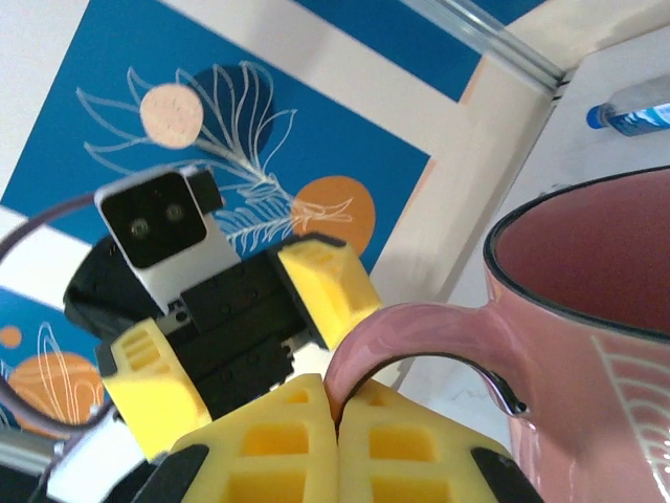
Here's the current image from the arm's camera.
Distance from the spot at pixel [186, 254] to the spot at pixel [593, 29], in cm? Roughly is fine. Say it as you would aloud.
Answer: seventy-one centimetres
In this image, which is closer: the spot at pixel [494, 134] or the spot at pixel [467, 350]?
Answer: the spot at pixel [467, 350]
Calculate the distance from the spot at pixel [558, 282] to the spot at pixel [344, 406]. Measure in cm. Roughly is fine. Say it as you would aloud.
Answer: eight centimetres
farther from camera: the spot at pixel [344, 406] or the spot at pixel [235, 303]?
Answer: the spot at pixel [235, 303]
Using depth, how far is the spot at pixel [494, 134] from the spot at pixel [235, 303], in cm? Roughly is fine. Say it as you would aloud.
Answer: seventy-one centimetres
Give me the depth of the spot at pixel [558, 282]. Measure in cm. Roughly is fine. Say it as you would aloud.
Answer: twelve centimetres
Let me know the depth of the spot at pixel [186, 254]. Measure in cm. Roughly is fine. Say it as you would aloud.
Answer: twenty-one centimetres
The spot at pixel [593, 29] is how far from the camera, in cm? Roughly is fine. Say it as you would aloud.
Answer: sixty-two centimetres
